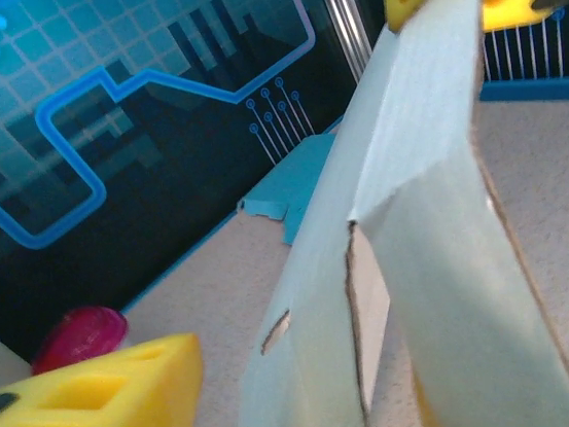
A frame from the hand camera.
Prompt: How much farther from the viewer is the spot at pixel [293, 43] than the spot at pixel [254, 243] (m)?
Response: Taking the spot at pixel [254, 243] as the reference, the spot at pixel [293, 43] is farther away by 0.138 m.

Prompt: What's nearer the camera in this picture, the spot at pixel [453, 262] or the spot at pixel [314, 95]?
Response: For the spot at pixel [453, 262] versus the spot at pixel [314, 95], closer to the camera is the spot at pixel [453, 262].

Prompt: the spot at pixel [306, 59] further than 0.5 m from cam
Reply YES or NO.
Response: YES

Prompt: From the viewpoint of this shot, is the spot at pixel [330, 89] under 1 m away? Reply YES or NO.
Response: YES

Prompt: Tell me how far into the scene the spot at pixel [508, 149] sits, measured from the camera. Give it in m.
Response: Along the camera's viewing axis, the spot at pixel [508, 149] is 0.495 m out.

